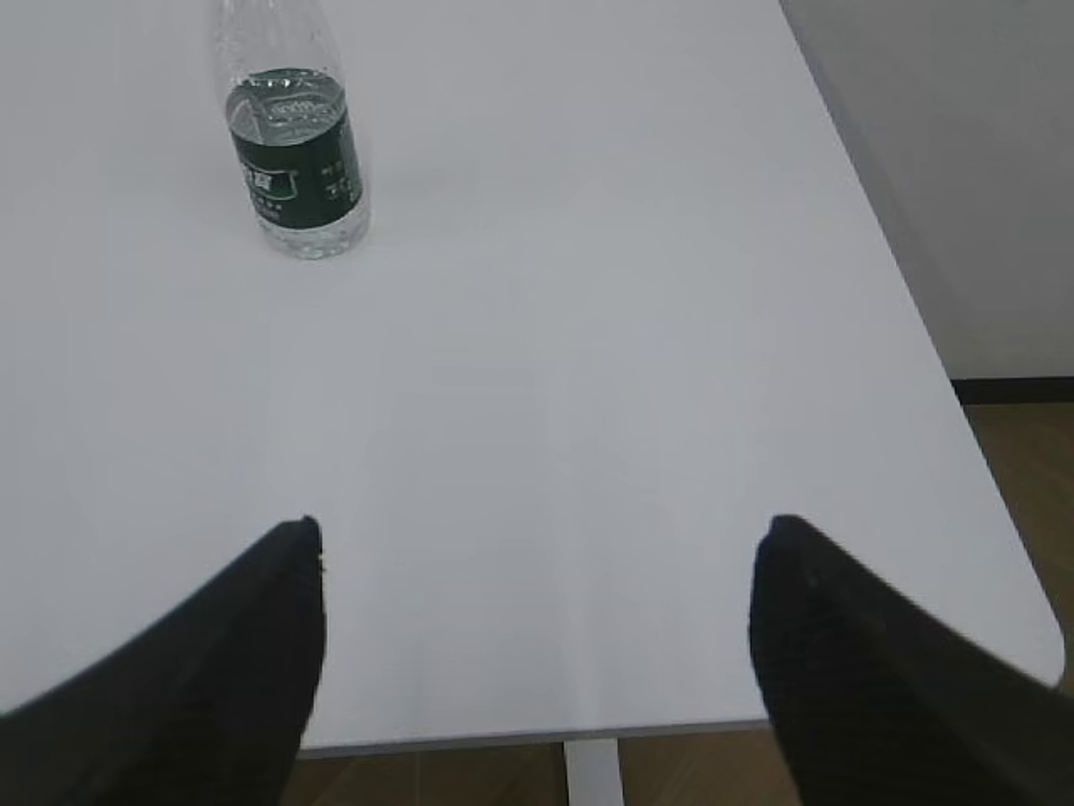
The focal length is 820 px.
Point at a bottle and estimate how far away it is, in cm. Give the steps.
Pixel: (297, 150)
Edges: (231, 137), (348, 113)
Apparent size = sqrt((348 - 231)**2 + (137 - 113)**2) = 119 px
Physical size ~ 5.1 cm
Distance = focal length * physical size / apparent size = 820 * 5.1 / 119 = 35.1 cm
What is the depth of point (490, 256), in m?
0.43
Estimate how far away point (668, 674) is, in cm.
31.2
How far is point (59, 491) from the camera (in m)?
0.34
